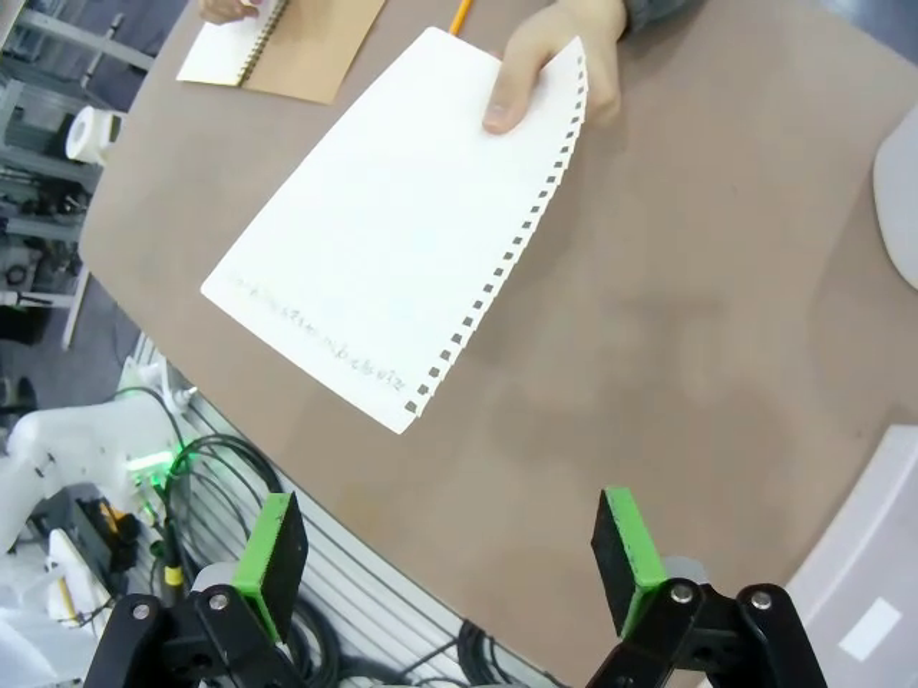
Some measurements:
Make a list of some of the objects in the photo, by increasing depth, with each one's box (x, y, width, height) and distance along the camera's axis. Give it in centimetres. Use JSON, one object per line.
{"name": "spiral notebook", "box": [201, 29, 386, 404], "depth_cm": 23.5}
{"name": "spiral notebook", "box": [176, 0, 208, 103], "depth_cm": 45.9}
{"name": "white round object", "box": [66, 106, 57, 60], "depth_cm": 137.8}

